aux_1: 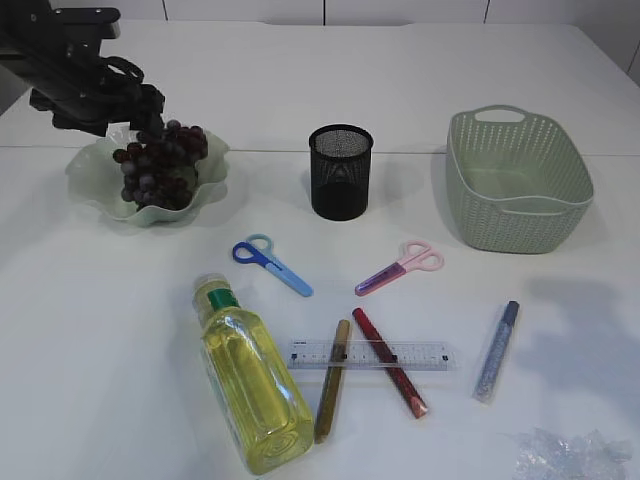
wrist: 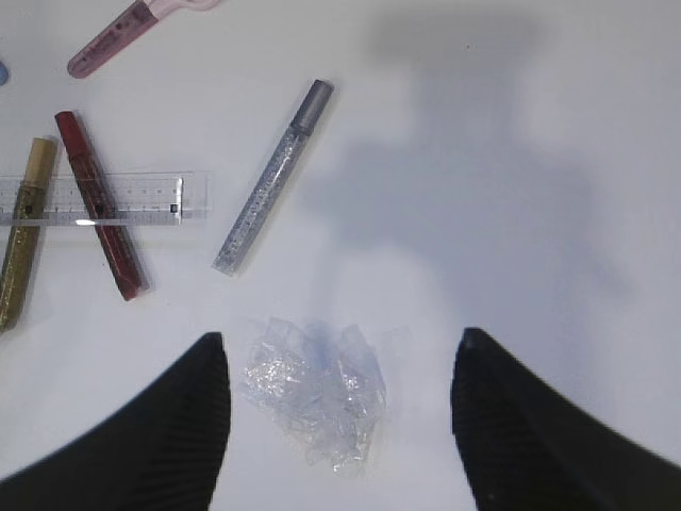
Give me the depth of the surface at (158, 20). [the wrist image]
34.2cm

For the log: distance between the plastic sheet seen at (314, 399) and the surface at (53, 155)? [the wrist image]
23.3cm

